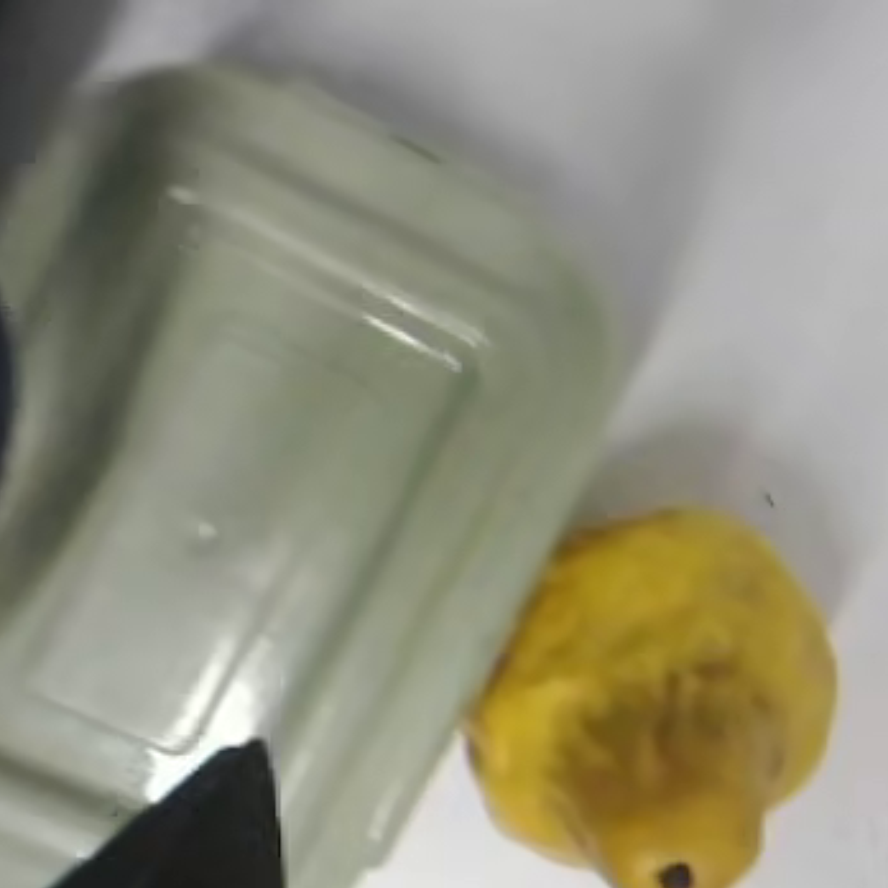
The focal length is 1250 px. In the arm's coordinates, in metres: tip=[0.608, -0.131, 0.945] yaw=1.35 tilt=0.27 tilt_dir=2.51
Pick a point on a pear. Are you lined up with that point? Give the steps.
Pear: pixel (659, 697)
Where the gripper would land: (528, 614)
Gap right in the picture ≈ 0.022 m
Gap up in the picture ≈ -0.014 m
Picture right, in the arm's axes = (cos(yaw), sin(yaw)) = (cos(1.35), sin(1.35)) = (0.219, 0.976)
Picture up, in the arm's axes = (-sin(yaw), cos(yaw)) = (-0.976, 0.219)
Move = gap right × picture right + gap up × picture up = 0.022 × (0.219, 0.976) + (-0.014) × (-0.976, 0.219) = (0.018, 0.018) m
Goal = tip + move = (0.608, -0.131) + (0.018, 0.018) = (0.626, -0.113) m
Length of the move = √(0.018² + 0.018²) = 0.025 m
Lined up (within 0.02 m)? 0.025 ≥ 0.02, so no
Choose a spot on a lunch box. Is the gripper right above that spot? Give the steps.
Lunch box: pixel (251, 562)
Where the gripper would land: (528, 614)
Gap right in the picture ≈ -0.045 m
Gap up in the picture ≈ 0.010 m
Picture right, in the arm's axes = (cos(yaw), sin(yaw)) = (cos(1.35), sin(1.35)) = (0.219, 0.976)
Picture up, in the arm's axes = (-sin(yaw), cos(yaw)) = (-0.976, 0.219)
Move = gap right × picture right + gap up × picture up = -0.045 × (0.219, 0.976) + 0.010 × (-0.976, 0.219) = (-0.020, -0.042) m
Goal = tip + move = (0.608, -0.131) + (-0.020, -0.042) = (0.588, -0.173) m
Length of the move = √((-0.020)² + (-0.042)²) = 0.047 m
Lined up (within 0.02 m)? 0.047 ≥ 0.02, so no
